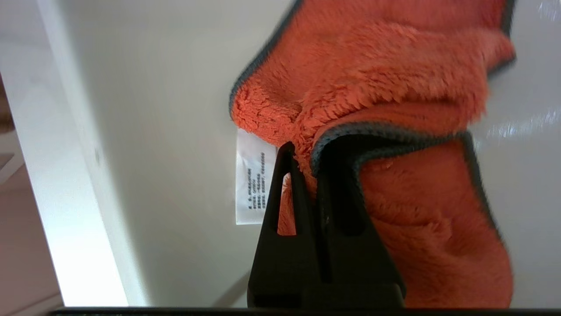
From this vantage point, how far off is the spot at (246, 41)?
A. 6 in
B. 5 in
C. 3 in
A. 6 in

If I'm looking through this camera, how far away is the spot at (94, 70)?
A. 9 in
B. 3 in
C. 5 in
A. 9 in

how far away is the spot at (83, 27) from the camera in this shot
A. 35 in
B. 4 in
C. 9 in
D. 18 in
C. 9 in

How far does the camera sit from the spot at (136, 21)?
A. 8 in
B. 16 in
C. 4 in
A. 8 in

Check whether the distance from the camera to the spot at (111, 53) is below 3.6 in.
A. No
B. Yes
A. No

